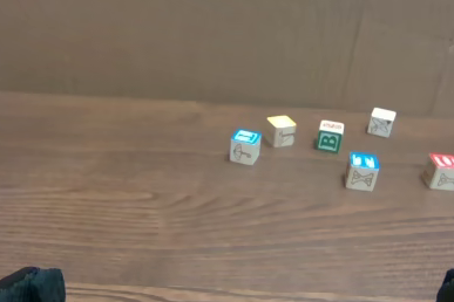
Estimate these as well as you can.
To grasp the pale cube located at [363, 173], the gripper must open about 3.2 centimetres.
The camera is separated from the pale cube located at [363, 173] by 41.2 centimetres.
